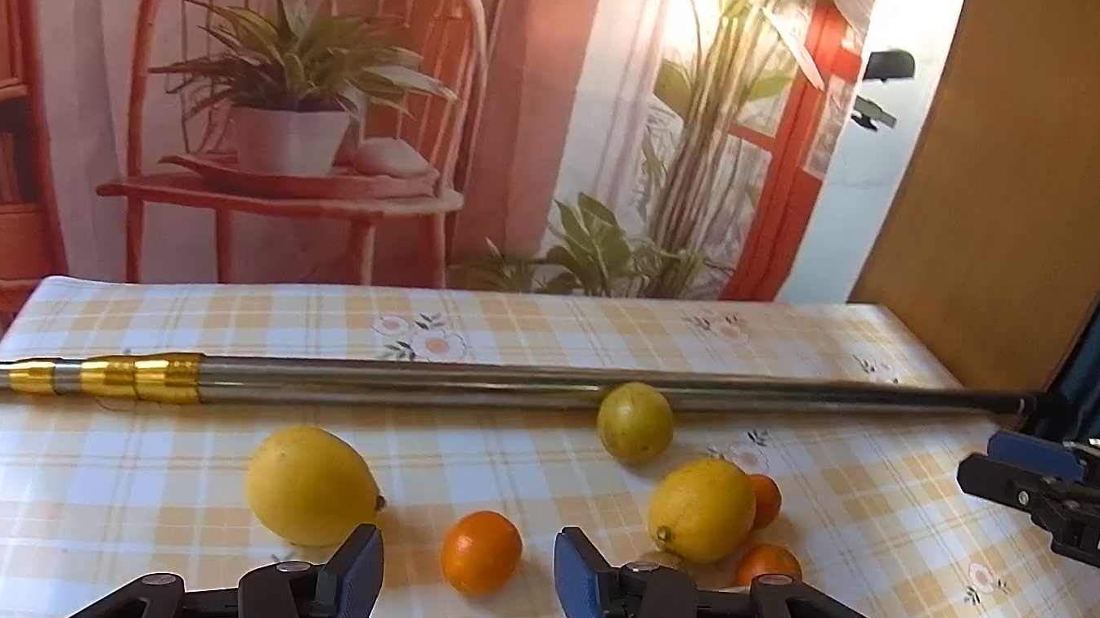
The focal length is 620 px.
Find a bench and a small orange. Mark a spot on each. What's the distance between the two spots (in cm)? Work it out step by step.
Bench: at (67, 512), depth ~ 27.1 cm
Small orange: at (482, 550), depth ~ 26.9 cm
Gap in the image plane ~ 21.9 cm
Depth gap = 27.1 - 26.9 = 0.2 cm
Total distance = sqrt(gap in the image plane**2 + depth gap**2) = sqrt(21.9**2 + 0.2**2) = 21.9 cm
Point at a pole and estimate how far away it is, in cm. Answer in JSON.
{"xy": [478, 378], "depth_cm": 36.8}
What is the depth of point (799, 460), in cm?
39.2
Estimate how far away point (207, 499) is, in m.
0.298
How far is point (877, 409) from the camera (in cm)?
43.9
